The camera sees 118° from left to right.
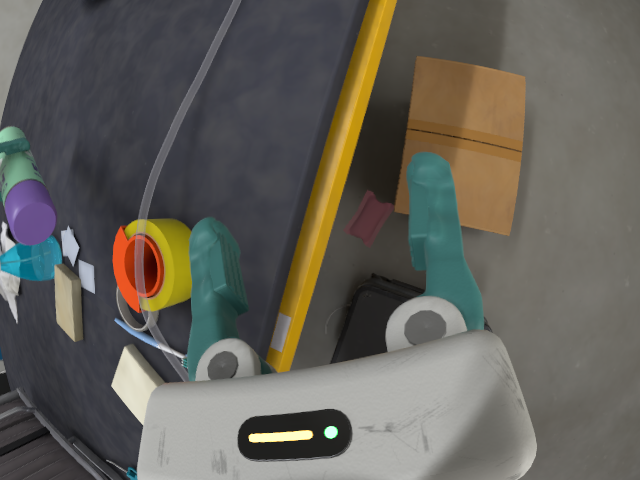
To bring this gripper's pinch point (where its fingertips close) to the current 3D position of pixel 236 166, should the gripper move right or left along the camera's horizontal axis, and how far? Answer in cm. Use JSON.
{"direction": "left", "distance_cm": 9.1}

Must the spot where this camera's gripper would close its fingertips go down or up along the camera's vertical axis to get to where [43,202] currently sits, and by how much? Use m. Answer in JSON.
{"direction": "up", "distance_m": 0.027}

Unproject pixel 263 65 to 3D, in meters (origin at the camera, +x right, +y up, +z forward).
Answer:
(-0.064, 0.198, 0.312)

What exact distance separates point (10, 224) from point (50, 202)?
0.056m

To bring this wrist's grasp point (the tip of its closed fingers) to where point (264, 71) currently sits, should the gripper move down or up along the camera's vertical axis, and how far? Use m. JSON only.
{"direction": "up", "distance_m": 0.176}

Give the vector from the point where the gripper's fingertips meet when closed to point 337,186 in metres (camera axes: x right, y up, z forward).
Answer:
(0.022, 0.048, 0.230)

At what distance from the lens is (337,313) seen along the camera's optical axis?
1096 millimetres

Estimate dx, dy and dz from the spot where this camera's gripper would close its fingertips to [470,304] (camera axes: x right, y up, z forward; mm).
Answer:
(36, -29, -57)

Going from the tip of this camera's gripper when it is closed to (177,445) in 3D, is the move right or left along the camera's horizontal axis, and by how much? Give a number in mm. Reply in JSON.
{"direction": "left", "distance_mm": 24}

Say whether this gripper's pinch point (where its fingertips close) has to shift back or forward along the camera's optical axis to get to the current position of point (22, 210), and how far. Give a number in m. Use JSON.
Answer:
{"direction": "forward", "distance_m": 0.101}

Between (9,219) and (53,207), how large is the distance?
5.8 centimetres

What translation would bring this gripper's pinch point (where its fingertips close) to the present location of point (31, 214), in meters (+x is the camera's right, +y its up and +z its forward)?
(-0.314, 0.014, 0.114)

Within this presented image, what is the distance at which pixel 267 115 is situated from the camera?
314 mm

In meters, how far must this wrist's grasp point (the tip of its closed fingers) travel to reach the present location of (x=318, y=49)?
0.255

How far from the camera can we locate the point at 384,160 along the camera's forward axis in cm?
100.6

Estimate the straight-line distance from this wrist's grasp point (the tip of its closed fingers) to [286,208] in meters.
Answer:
0.196

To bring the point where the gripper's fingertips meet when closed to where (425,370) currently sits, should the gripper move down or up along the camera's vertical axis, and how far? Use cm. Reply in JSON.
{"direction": "down", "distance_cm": 3.4}

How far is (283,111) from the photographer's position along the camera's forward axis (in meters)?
0.308

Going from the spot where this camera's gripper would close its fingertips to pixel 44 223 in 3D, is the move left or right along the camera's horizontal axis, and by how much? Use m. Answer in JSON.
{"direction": "left", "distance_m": 0.312}

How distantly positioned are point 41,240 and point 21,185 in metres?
0.070
